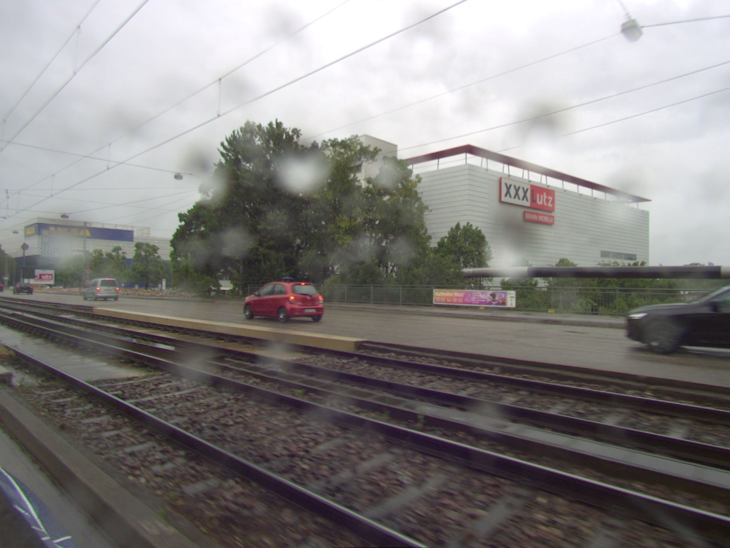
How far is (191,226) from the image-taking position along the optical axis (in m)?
43.0

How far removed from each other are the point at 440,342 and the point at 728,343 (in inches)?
237

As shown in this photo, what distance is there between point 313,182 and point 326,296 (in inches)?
1078

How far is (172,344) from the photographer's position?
37.1 ft

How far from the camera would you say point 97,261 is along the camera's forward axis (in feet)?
240

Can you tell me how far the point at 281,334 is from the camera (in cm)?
1216

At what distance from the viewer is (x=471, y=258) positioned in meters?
47.0

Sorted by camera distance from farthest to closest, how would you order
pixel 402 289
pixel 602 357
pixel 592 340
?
pixel 402 289
pixel 592 340
pixel 602 357

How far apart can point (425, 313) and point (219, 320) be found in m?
9.48

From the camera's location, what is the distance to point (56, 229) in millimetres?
62641

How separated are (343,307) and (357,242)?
21888 millimetres

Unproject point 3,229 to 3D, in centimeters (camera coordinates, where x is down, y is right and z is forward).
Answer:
(-536, -4529, 5932)

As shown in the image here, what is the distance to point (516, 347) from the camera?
10.6 m

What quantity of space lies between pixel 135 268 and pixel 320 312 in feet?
164

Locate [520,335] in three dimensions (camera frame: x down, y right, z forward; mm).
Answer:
(1746, 4531, 13028)

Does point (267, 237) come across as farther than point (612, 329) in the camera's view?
Yes

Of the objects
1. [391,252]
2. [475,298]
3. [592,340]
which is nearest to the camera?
[592,340]

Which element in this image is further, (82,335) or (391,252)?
(391,252)

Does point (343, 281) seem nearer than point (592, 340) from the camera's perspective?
No

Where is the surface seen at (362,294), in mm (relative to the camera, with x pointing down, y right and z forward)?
(1391, -160, 31905)

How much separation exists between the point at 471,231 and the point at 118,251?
49878mm

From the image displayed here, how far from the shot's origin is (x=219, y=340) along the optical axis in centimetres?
1247

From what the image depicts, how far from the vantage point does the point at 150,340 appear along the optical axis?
1229 centimetres
